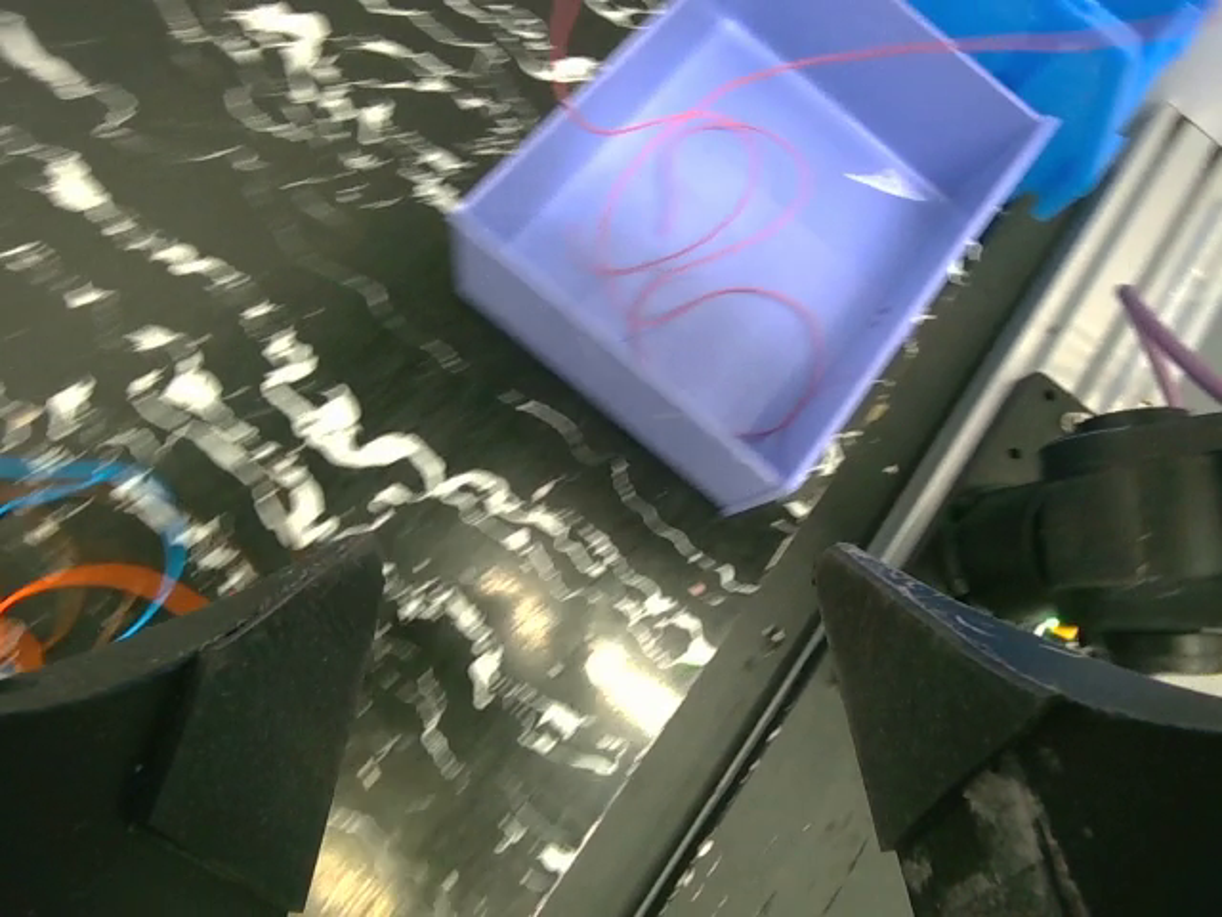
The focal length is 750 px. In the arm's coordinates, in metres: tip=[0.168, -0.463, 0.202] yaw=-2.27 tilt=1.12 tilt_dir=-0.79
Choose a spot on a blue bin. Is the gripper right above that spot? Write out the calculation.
Blue bin: pixel (1093, 90)
Where the gripper would land: (529, 609)
Offset right in the image ≈ 0.229 m
Offset up in the image ≈ 0.223 m
Image right, in the arm's axes = (cos(yaw), sin(yaw)) = (cos(-2.27), sin(-2.27)) = (-0.644, -0.765)
Image up, in the arm's axes = (-sin(yaw), cos(yaw)) = (0.765, -0.644)
Move = offset right · image right + offset up · image up = 0.229 · (-0.644, -0.765) + 0.223 · (0.765, -0.644) = (0.023, -0.319) m
Goal = tip + move = (0.168, -0.463) + (0.023, -0.319) = (0.191, -0.782) m
Distance to move = √(0.023² + (-0.319)²) = 0.320 m
Lined up (within 0.02 m)? 0.320 ≥ 0.02, so no
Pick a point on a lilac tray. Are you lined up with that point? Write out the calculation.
Lilac tray: pixel (913, 144)
Where the gripper would land: (529, 609)
Offset right in the image ≈ 0.191 m
Offset up in the image ≈ 0.245 m
Image right, in the arm's axes = (cos(yaw), sin(yaw)) = (cos(-2.27), sin(-2.27)) = (-0.644, -0.765)
Image up, in the arm's axes = (-sin(yaw), cos(yaw)) = (0.765, -0.644)
Move = offset right · image right + offset up · image up = 0.191 · (-0.644, -0.765) + 0.245 · (0.765, -0.644) = (0.064, -0.304) m
Goal = tip + move = (0.168, -0.463) + (0.064, -0.304) = (0.232, -0.767) m
Distance to move = √(0.064² + (-0.304)²) = 0.311 m
Lined up (within 0.02 m)? 0.311 ≥ 0.02, so no
